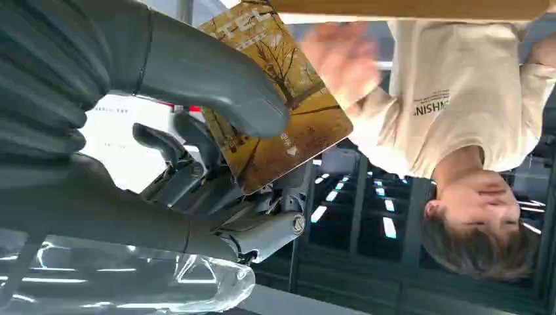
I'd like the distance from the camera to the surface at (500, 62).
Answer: 66.3 cm
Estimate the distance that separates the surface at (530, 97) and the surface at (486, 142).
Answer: 16.7 cm
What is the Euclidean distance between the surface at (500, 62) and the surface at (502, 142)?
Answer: 18.9 cm
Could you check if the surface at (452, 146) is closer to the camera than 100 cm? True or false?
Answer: true
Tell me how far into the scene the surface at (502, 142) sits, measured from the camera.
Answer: 66.3 cm
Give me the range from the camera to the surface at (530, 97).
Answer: 68.2 cm
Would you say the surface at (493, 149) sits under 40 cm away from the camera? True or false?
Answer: false
